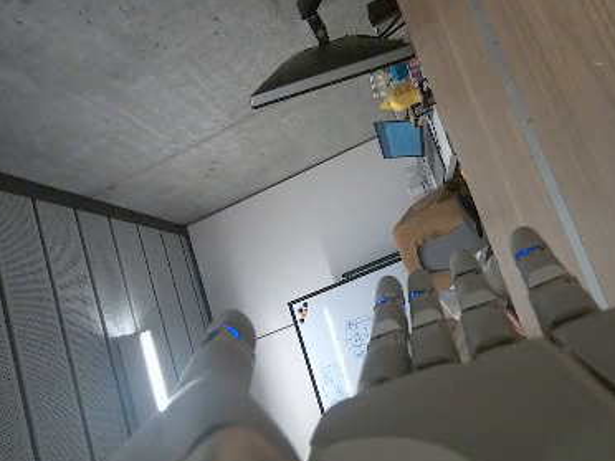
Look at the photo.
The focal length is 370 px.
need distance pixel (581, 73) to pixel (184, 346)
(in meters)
2.26 m.
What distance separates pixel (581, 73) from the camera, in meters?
0.20 m.
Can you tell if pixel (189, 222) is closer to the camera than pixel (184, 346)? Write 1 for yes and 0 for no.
0
